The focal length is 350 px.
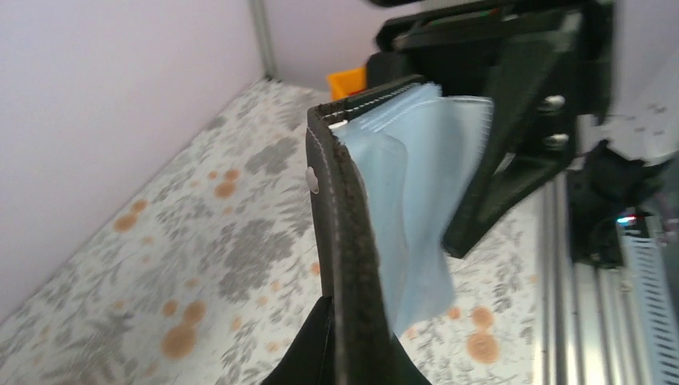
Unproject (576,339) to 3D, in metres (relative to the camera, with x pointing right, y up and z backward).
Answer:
(0.302, -0.190, -0.440)

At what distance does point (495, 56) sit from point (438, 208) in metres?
0.066

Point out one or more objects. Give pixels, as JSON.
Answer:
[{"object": "black cover", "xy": [346, 241]}]

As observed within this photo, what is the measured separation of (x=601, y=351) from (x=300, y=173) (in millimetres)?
529

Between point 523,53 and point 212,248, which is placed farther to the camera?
point 212,248

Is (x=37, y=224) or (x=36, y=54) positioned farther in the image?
(x=37, y=224)

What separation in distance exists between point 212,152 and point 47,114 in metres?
0.287

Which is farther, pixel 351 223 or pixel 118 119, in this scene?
pixel 118 119

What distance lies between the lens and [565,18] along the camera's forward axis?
0.120 metres

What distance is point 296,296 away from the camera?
0.502 metres

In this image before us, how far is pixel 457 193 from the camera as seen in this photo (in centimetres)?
12.1

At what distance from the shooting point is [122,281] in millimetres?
533

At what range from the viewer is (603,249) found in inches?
19.99

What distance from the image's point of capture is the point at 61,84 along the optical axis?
1.625 ft

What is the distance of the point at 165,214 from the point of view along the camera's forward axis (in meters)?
0.624

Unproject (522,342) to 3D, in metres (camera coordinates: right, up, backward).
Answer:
(0.233, -0.194, -0.441)

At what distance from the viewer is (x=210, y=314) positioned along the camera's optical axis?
490 millimetres

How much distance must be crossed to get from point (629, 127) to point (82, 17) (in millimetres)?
769
